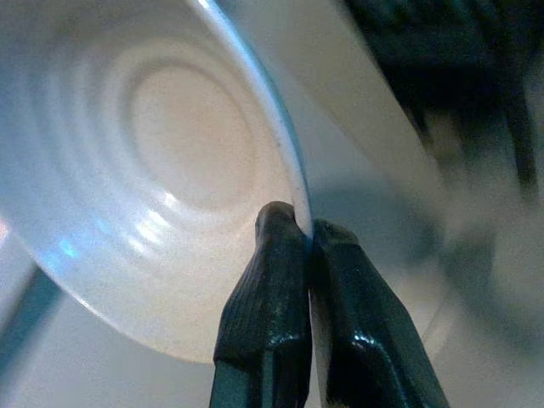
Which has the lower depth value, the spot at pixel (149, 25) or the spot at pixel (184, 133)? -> The spot at pixel (149, 25)
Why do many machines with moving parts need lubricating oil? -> Oil reduces friction and wear between the parts that rub together.
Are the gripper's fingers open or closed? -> Closed on a rim
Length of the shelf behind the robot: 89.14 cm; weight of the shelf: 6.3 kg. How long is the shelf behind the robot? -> 89.14 cm
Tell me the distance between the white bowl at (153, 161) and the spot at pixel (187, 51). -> ~62 mm
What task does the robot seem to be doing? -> Picking up or moving a dish
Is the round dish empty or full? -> Empty
